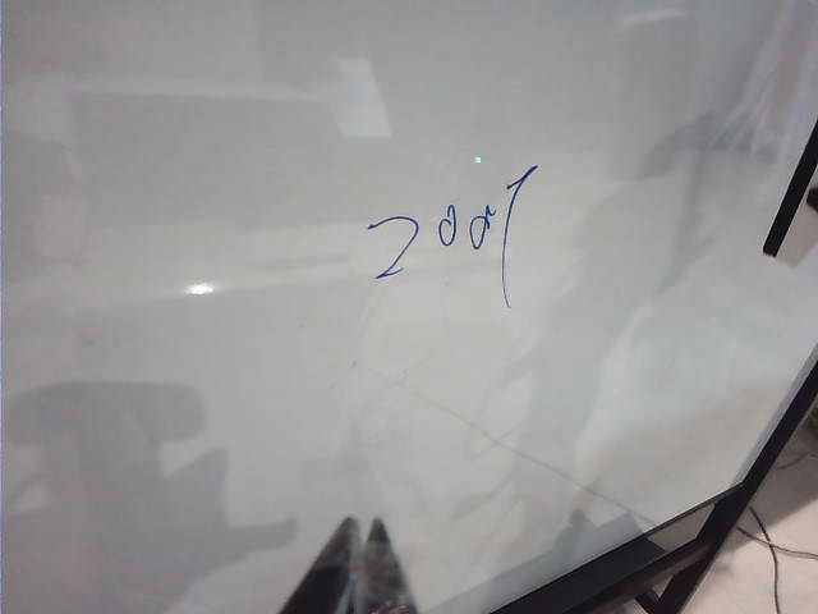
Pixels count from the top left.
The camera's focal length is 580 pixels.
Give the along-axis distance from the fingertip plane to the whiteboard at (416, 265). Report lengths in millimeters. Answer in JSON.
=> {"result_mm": 201}
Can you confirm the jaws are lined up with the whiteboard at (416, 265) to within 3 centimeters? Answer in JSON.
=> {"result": false}
